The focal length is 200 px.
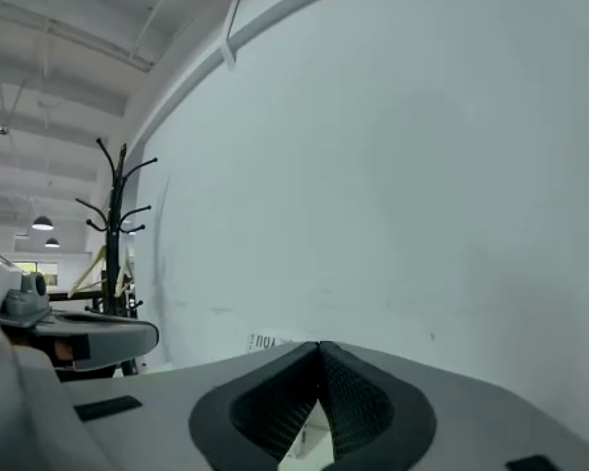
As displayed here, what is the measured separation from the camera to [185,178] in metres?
0.80

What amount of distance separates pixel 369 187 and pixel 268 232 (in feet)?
0.87

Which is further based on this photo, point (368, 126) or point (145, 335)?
point (368, 126)

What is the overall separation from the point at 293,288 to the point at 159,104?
148.1 cm

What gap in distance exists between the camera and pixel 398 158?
34.6 cm

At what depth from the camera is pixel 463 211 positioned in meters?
0.27

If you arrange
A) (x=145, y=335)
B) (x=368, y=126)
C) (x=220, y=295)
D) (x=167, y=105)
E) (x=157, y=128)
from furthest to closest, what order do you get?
(x=157, y=128) > (x=167, y=105) > (x=220, y=295) > (x=368, y=126) > (x=145, y=335)

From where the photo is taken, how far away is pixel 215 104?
74.9 centimetres

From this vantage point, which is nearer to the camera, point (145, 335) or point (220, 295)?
point (145, 335)

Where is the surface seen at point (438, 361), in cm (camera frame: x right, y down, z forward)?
(25.0, 22.4, 26.3)

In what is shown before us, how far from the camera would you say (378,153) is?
0.37 meters

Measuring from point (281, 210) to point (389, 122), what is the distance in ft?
1.02

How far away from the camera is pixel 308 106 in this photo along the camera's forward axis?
18.78 inches

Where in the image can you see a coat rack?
(112, 231)

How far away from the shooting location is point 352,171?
0.40 meters

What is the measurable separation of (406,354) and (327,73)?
2.257 feet

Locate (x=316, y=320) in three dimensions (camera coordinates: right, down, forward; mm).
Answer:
(45, 183, 408)

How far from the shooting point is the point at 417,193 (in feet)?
1.06
